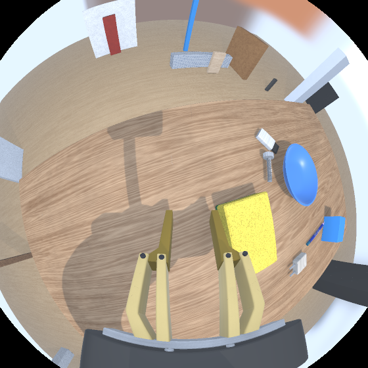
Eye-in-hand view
Input: Estimate the distance from the camera to the bolt near (269, 157). Answer in inches. Number only.
Output: 7.5
Input: Estimate the distance from the camera to the plug near (266, 140). Answer in inches. Number only.
Output: 7.8
Input: Estimate the distance from the camera to the point at (123, 88). Answer in inches. Number only.
Output: 44.6
